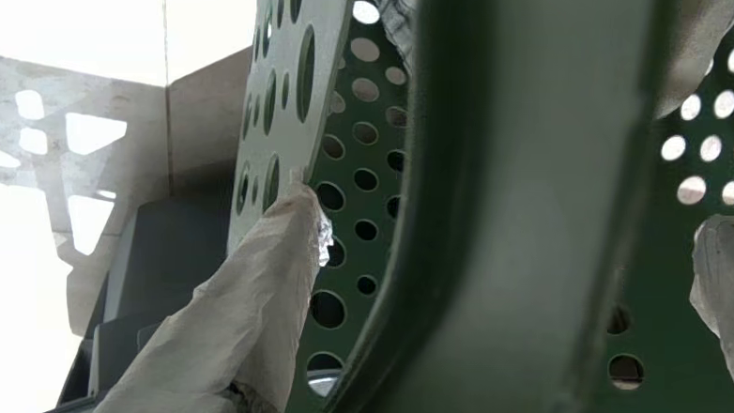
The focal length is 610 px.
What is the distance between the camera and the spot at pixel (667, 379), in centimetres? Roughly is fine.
27

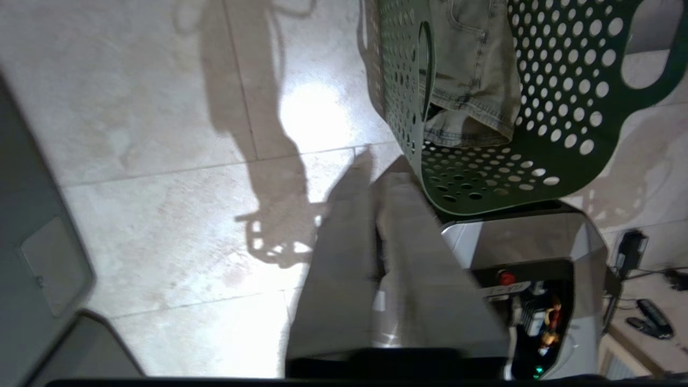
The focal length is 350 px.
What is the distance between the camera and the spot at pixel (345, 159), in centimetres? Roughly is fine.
76

